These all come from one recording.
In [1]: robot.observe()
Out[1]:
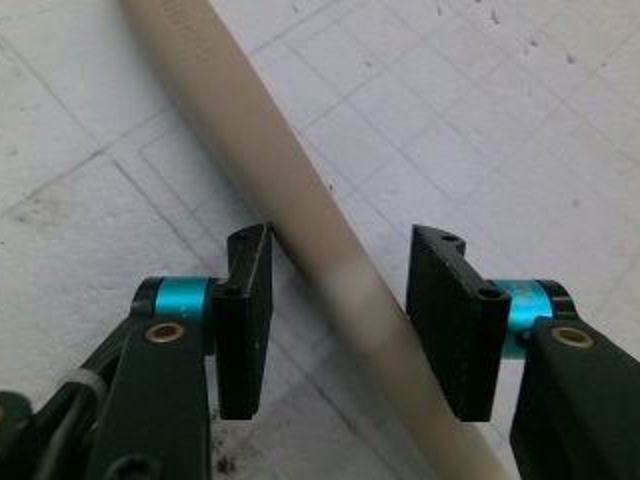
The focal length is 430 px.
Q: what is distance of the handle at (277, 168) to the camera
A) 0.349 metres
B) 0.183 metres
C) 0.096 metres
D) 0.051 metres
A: C
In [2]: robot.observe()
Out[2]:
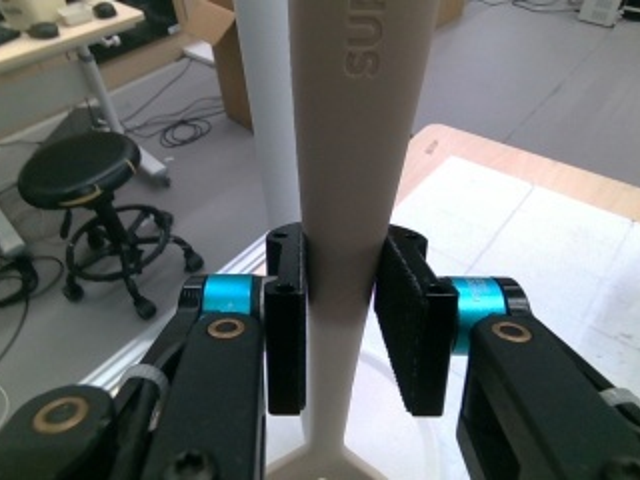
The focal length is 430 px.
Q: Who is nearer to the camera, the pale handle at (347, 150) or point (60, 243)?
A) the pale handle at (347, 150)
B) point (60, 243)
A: A
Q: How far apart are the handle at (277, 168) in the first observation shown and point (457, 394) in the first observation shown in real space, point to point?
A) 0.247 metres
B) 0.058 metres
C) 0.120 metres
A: B
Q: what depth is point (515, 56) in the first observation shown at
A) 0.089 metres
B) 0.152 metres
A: B
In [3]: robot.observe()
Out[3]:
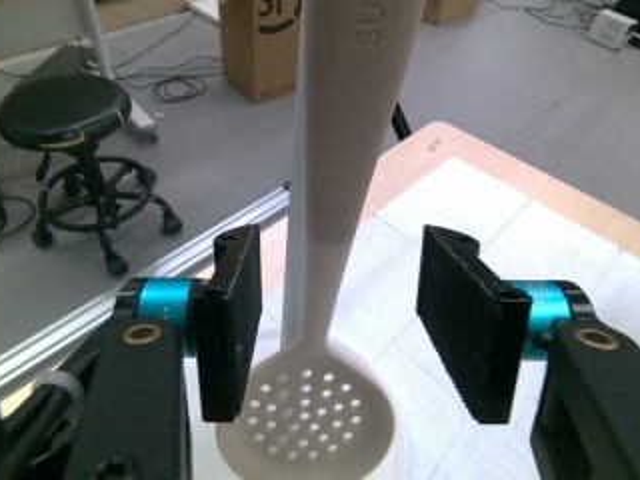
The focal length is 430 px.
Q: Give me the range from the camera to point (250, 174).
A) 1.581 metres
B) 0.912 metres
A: A
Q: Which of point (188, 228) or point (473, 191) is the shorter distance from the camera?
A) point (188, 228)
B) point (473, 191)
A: B
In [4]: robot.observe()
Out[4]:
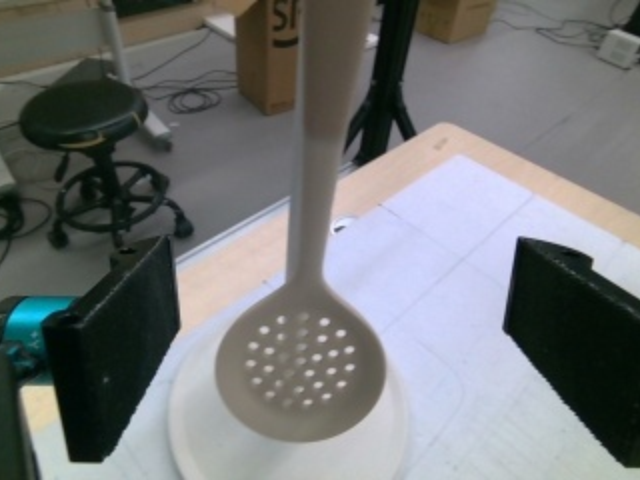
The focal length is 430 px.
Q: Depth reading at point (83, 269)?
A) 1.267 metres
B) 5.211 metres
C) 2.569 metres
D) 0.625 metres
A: A
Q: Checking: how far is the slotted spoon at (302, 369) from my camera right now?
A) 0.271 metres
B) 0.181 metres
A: A
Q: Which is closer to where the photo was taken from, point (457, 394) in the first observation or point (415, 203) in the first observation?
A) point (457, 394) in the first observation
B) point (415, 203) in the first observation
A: A
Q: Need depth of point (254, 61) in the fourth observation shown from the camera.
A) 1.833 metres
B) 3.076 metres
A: A
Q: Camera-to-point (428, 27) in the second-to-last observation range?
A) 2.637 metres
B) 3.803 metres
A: A
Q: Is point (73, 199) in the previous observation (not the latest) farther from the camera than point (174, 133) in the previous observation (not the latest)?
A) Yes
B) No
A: B
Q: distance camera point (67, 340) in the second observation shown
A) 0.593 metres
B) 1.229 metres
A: B
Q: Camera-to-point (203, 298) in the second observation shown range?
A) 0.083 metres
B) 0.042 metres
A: A
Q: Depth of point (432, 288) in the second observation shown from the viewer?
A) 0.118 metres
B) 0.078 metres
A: B
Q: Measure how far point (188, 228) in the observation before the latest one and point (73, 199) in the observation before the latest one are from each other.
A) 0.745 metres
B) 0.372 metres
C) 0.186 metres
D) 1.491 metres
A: B
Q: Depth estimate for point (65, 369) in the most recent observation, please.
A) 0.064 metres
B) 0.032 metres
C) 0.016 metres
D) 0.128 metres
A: A
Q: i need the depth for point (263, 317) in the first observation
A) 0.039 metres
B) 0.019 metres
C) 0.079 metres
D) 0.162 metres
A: C
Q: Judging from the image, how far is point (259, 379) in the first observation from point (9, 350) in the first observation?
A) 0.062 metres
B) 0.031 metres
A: A
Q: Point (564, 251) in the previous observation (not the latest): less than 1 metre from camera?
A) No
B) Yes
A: B
